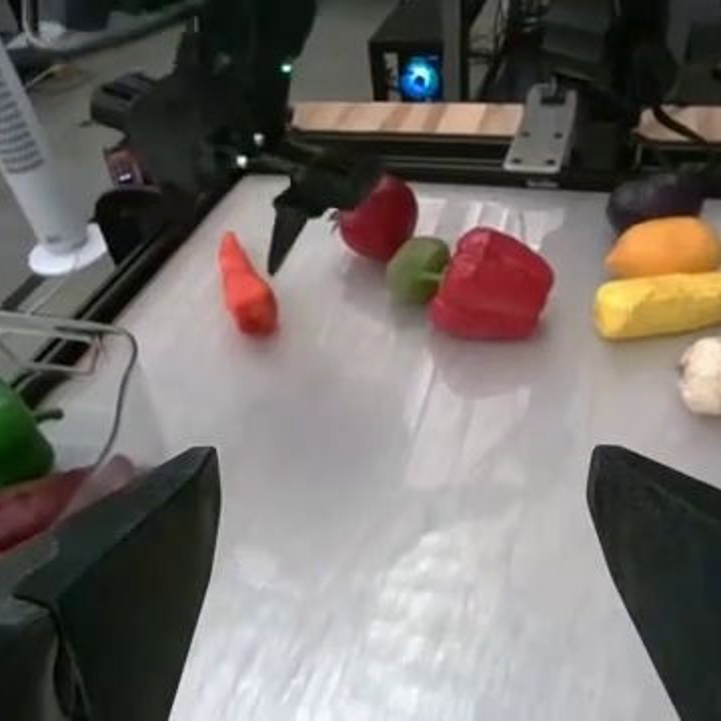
(1) From this photo, how wide is the red pepper at <495, 283>?
Solution: 6.8cm
(2) From the red pepper at <495, 283>, how far is the dark purple eggplant at <661, 197>?
Solution: 16.2cm
(3) how far away is the red pepper at <495, 283> from the camera in this shot
Solution: 42.1cm
(4) depth from camera for the dark purple eggplant at <661, 197>
Solution: 47.5cm
